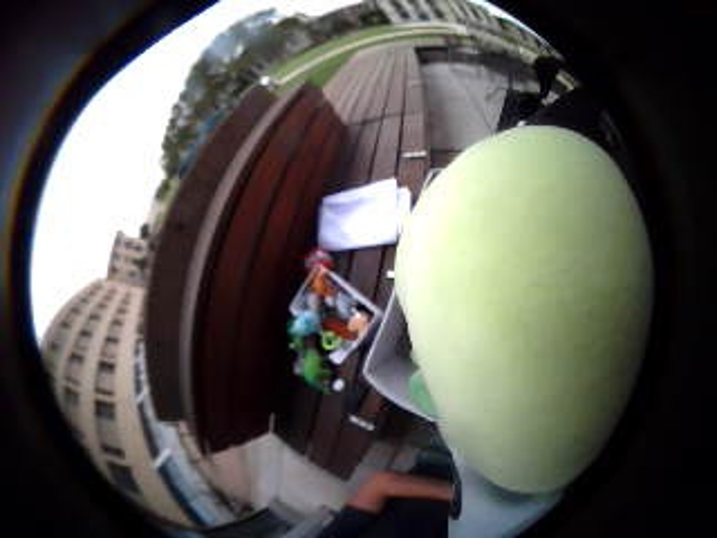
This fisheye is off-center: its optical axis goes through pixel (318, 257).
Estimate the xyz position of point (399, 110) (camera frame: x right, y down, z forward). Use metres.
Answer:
(0.632, -1.142, 1.004)

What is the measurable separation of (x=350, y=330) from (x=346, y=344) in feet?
0.21

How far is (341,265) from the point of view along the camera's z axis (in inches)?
31.76

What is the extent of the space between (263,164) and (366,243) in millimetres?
645

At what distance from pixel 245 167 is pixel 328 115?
83.6cm

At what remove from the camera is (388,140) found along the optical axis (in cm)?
95.1

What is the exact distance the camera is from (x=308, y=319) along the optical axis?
0.69 metres

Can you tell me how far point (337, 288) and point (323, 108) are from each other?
4.221 ft

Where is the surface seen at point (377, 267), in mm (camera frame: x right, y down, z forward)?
(250, 44, 713)

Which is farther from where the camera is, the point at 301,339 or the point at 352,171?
the point at 352,171

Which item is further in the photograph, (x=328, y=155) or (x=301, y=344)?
(x=328, y=155)

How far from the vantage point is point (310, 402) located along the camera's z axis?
0.66 meters

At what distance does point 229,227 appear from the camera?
2.332 ft

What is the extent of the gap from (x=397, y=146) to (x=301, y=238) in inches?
32.32

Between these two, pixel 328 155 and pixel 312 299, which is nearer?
pixel 312 299

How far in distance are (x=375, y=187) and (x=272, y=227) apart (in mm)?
560

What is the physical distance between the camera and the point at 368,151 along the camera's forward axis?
39.57 inches

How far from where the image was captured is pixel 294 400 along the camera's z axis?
27.95 inches

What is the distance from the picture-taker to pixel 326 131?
3.472 feet

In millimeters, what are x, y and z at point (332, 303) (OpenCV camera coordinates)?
(59, 192, 705)

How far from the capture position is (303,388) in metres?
0.71
